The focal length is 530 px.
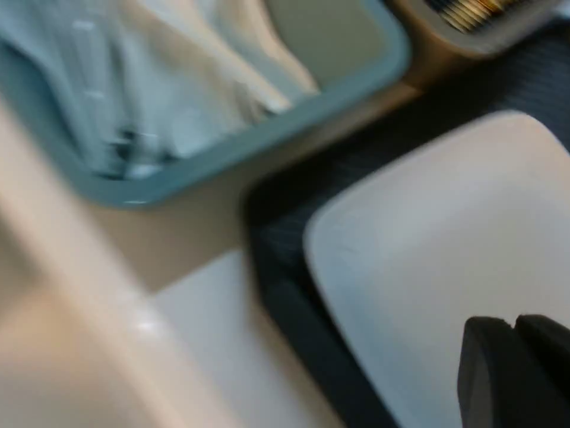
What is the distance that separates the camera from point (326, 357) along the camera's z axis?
0.316 meters

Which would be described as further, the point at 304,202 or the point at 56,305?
the point at 304,202

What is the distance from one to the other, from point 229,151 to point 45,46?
0.179m

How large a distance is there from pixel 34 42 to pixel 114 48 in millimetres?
52

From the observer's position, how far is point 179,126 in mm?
366

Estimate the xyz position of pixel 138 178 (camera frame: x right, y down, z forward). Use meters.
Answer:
(-0.073, -0.018, 0.269)

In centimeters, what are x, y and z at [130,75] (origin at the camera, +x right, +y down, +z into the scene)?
(-10.5, -9.4, 37.1)

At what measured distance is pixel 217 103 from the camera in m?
0.379

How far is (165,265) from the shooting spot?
33.9 centimetres

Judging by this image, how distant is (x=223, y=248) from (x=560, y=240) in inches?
9.70

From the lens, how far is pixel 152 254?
0.340m

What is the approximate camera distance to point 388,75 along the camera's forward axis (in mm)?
323

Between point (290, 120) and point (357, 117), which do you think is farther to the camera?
point (357, 117)

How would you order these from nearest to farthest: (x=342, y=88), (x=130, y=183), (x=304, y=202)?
(x=130, y=183)
(x=342, y=88)
(x=304, y=202)

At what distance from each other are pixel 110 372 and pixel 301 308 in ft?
0.382

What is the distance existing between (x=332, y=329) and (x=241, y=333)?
5.6cm

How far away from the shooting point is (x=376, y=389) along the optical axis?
0.325 metres

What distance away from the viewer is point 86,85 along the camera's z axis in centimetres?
36.7

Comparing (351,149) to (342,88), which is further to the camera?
(351,149)

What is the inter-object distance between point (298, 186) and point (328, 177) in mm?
24

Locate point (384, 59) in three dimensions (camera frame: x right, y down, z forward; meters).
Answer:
(0.062, -0.096, 0.335)

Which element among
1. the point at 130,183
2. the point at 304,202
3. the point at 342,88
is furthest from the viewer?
the point at 304,202

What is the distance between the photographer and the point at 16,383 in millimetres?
298
